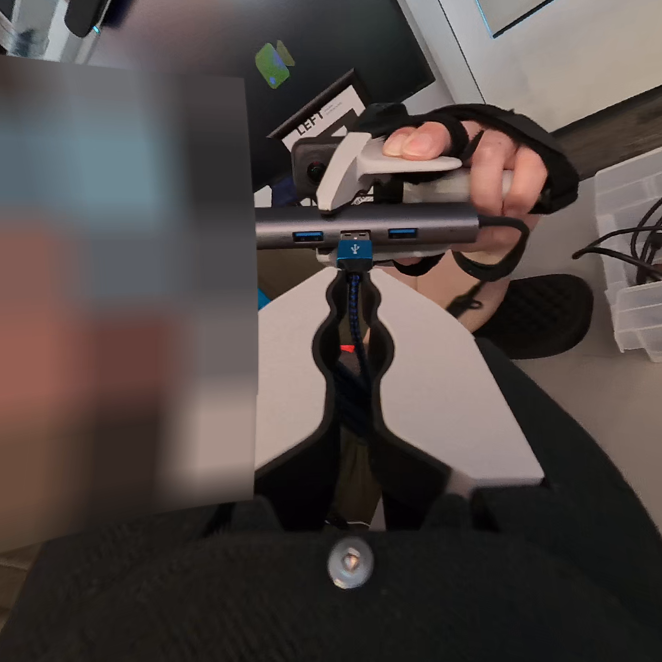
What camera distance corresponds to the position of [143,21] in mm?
1528

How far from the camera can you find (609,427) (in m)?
0.323

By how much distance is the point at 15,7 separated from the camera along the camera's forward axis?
2563mm

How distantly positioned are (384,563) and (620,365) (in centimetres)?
40.0

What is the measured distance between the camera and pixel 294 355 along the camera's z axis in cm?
9.2

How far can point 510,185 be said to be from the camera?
0.202 metres

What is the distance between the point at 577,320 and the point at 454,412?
0.401 meters

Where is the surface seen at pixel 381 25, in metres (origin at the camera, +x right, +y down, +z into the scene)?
(0.165, -0.998, 1.150)

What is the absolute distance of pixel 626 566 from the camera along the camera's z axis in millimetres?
54

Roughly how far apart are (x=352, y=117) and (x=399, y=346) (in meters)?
0.899

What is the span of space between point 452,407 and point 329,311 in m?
0.043

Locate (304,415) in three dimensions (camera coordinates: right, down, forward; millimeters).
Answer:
(-5, 16, 78)

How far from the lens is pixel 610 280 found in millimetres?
363

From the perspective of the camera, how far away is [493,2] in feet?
6.728

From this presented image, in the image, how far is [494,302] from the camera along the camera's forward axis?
0.402 metres

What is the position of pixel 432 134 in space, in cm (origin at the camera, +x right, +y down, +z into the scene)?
(4.8, -9.1, 16.7)

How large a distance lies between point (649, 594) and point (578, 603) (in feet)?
0.041
